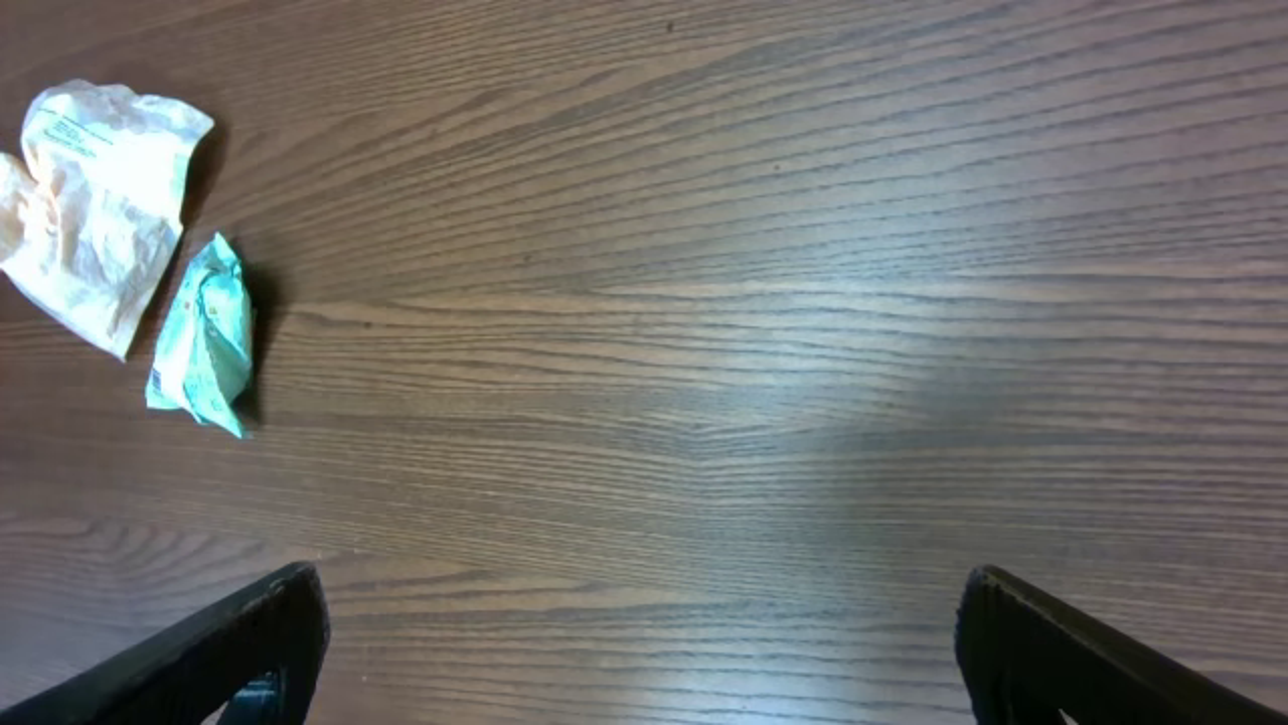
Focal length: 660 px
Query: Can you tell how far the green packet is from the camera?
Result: I'd say 41.9 cm.
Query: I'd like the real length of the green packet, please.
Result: About 11.0 cm, I think.
